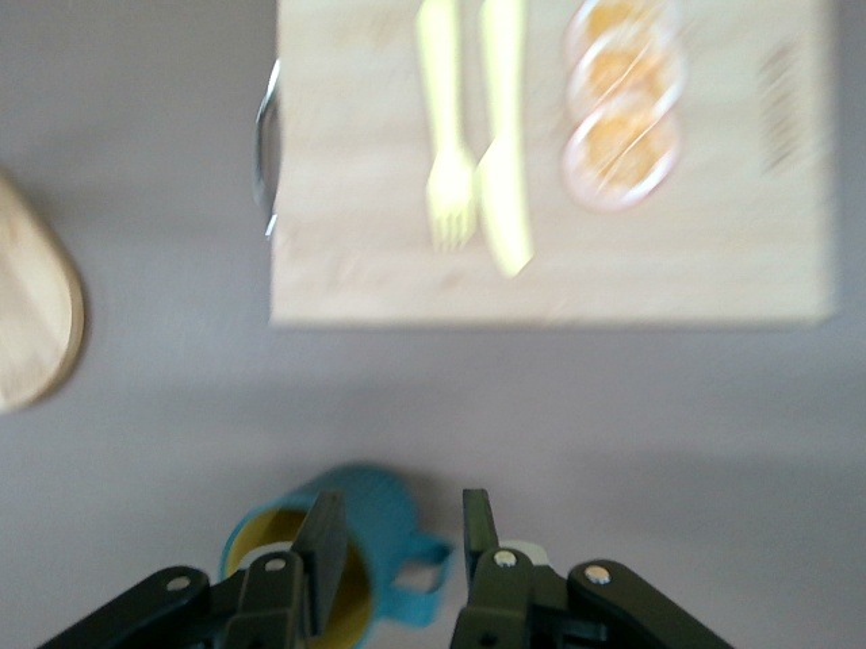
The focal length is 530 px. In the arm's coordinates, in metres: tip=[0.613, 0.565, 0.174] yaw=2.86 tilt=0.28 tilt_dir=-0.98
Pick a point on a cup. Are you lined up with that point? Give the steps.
Cup: pixel (386, 541)
Going straight down, the gripper lands at: (474, 436)
Gap right in the image ≈ -0.033 m
Gap up in the image ≈ -0.039 m
Image right, in the arm's axes = (cos(yaw), sin(yaw)) = (cos(2.86), sin(2.86)) = (-0.961, 0.278)
Image up, in the arm's axes = (-sin(yaw), cos(yaw)) = (-0.278, -0.961)
Move = gap right * image right + gap up * image up = -0.033 * (-0.961, 0.278) + (-0.039) * (-0.278, -0.961) = (0.043, 0.028) m
Goal = tip + move = (0.613, 0.565) + (0.043, 0.028) = (0.656, 0.593) m
Distance to move = sqrt(0.043^2 + 0.028^2) = 0.051 m
Lined up (within 0.02 m)? 0.051 >= 0.02, so no
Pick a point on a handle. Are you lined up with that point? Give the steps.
Handle: pixel (268, 156)
Going straight down, the gripper lands at: (474, 436)
Gap right in the image ≈ -0.136 m
Gap up in the image ≈ 0.189 m
Image right, in the arm's axes = (cos(yaw), sin(yaw)) = (cos(2.86), sin(2.86)) = (-0.961, 0.278)
Image up, in the arm's axes = (-sin(yaw), cos(yaw)) = (-0.278, -0.961)
Move = gap right * image right + gap up * image up = -0.136 * (-0.961, 0.278) + 0.189 * (-0.278, -0.961) = (0.078, -0.219) m
Goal = tip + move = (0.613, 0.565) + (0.078, -0.219) = (0.691, 0.346) m
Distance to move = sqrt(0.078^2 + (-0.219)^2) = 0.232 m
Lined up (within 0.02 m)? 0.232 >= 0.02, so no
